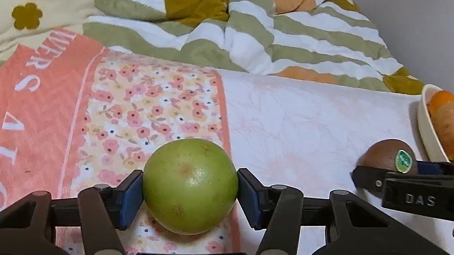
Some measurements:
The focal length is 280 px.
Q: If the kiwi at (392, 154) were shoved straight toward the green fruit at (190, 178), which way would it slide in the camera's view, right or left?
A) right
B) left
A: B)
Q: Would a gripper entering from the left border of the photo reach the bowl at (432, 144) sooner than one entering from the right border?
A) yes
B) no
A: B)
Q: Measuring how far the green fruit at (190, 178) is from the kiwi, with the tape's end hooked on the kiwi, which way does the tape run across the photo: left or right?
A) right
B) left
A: B)
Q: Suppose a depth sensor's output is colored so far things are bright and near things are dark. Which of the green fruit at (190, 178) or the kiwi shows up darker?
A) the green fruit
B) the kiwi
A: A)
